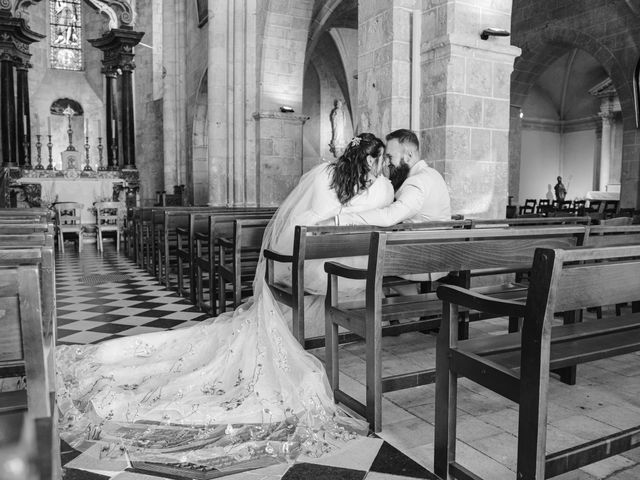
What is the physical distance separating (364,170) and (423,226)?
0.59m

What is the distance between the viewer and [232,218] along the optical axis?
5.12 m

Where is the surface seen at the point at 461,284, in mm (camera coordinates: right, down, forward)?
(920, 289, 3449)

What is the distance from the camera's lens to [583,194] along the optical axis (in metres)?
21.4

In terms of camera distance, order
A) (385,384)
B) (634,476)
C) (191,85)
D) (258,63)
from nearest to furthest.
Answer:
1. (634,476)
2. (385,384)
3. (258,63)
4. (191,85)

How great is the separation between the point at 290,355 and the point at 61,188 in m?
11.8

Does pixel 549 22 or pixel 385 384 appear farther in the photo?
pixel 549 22

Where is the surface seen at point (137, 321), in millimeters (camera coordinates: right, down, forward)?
(-1690, 755, 4914)

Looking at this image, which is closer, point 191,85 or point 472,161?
point 472,161

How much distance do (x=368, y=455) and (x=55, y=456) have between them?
49.2 inches

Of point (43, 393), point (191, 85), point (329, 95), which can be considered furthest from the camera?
point (329, 95)

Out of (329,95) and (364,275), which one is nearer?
(364,275)

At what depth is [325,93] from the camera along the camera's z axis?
64.7ft

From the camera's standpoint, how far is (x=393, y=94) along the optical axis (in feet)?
17.3

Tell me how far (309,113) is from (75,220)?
433 inches

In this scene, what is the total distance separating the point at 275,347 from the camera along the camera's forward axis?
2.96m

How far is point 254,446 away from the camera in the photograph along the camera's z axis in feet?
7.25

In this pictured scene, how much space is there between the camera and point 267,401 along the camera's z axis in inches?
101

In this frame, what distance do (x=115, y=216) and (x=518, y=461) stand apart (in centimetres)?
1103

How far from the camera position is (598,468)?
209cm

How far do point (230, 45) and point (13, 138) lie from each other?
26.0 ft

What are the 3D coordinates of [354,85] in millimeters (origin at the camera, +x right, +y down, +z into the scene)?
(1136, -5090, 17484)

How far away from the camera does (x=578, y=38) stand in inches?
515
